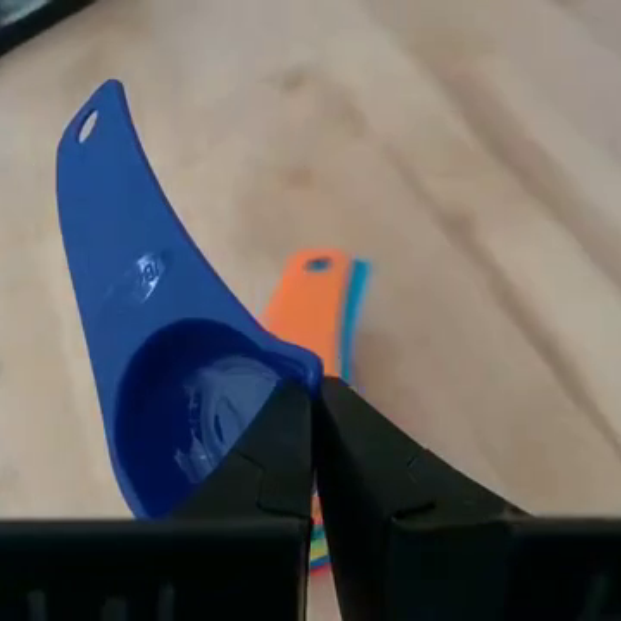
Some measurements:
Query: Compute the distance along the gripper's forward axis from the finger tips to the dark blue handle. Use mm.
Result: ~22 mm
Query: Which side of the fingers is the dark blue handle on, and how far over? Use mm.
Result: left 27 mm
